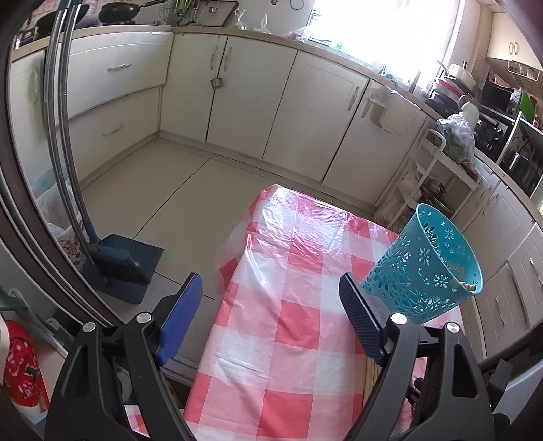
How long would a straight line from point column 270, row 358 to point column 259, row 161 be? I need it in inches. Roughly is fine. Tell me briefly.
The estimated distance from point column 259, row 161 to point column 270, row 358 is 44 in.
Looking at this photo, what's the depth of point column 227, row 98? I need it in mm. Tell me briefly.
From the viewpoint of this photo, point column 227, row 98 is 967 mm away.
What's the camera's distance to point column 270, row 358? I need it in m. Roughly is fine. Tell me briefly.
Point column 270, row 358 is at a depth of 0.19 m.
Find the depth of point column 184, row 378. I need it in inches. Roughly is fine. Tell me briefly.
Relative to the camera, point column 184, row 378 sits at a depth of 17 in.
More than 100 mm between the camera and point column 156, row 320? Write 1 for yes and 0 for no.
0
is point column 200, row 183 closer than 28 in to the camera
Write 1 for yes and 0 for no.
0
